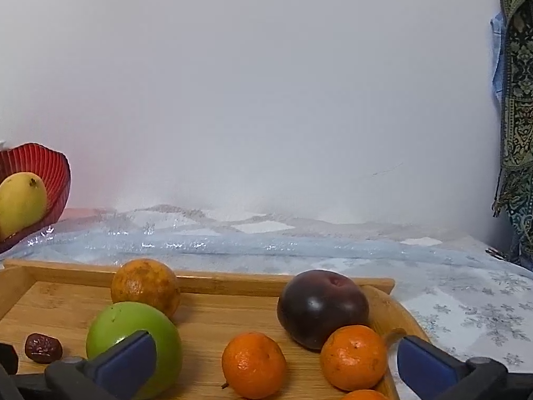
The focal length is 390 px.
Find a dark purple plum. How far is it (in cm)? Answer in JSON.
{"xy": [322, 307], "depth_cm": 25.7}
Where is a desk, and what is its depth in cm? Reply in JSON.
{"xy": [482, 306], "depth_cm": 36.1}
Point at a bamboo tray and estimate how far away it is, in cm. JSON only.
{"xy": [239, 306], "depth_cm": 32.1}
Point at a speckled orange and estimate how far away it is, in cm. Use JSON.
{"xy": [146, 286], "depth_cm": 26.5}
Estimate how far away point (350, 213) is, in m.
0.674
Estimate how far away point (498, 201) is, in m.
0.538
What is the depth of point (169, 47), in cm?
57.4
